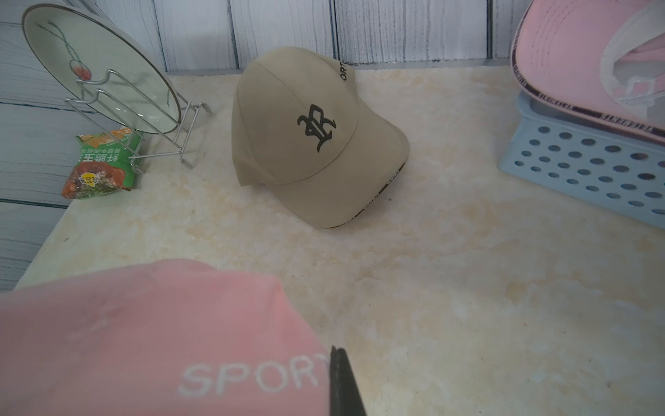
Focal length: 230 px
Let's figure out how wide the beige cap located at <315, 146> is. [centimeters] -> approx. 20.0cm
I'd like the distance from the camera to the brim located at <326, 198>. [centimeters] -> approx. 28.8cm
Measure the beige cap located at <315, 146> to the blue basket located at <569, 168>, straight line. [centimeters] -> approx. 23.5cm
